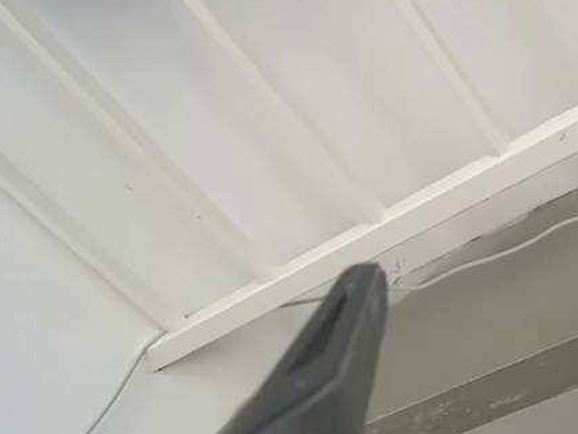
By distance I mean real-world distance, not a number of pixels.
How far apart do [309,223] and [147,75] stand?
0.343 metres

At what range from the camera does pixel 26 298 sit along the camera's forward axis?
3.513 feet

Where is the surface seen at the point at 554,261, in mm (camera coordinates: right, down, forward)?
(353, 62, 857)

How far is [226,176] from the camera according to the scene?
3.942 feet

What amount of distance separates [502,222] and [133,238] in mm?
566

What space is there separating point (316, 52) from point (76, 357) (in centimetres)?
57.0

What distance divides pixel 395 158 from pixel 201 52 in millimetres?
331

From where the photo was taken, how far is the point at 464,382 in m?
0.796

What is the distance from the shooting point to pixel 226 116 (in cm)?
114.5

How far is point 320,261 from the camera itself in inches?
36.55

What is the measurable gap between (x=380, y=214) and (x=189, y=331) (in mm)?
360

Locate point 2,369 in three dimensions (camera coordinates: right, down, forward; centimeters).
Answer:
(-38.5, 21.4, 107.1)

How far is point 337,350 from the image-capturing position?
0.088 meters

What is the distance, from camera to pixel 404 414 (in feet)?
2.786

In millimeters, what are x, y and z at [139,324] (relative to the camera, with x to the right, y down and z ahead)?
(-217, 164, 1118)

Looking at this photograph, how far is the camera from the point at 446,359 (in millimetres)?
861

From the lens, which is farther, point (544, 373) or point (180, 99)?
point (180, 99)

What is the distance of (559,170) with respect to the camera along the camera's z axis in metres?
0.980

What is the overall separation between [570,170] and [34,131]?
767mm
